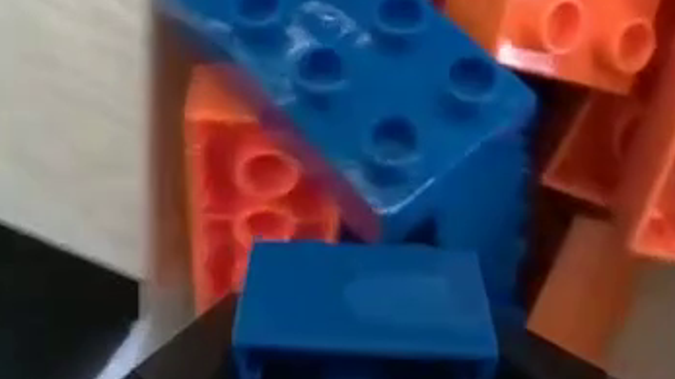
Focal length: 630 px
Judge whether the blue block at (x=362, y=319) lies more than 5 centimetres away from the camera. Yes or no?
Answer:
yes
Judge whether the spot at (x=372, y=282) lies more than 20 centimetres away from the camera. Yes or no?
Answer:
no
Judge whether the spot at (x=57, y=63) lies more than 41 centimetres away from the camera. Yes or no?
Answer:
no
Judge whether the spot at (x=39, y=37) lies more than 8 centimetres away from the camera. Yes or no?
Answer:
yes
Judge whether the spot at (x=137, y=166) lies more than 40 centimetres away from the camera. Yes or no?
Answer:
no
Judge whether the spot at (x=479, y=331) lies more than 6 centimetres away from the camera. Yes or no?
Answer:
yes
Depth reading at the spot at (x=113, y=230)?
Answer:
22.3 centimetres
Let me know the depth of the spot at (x=637, y=39).
Answer:
11.2 centimetres
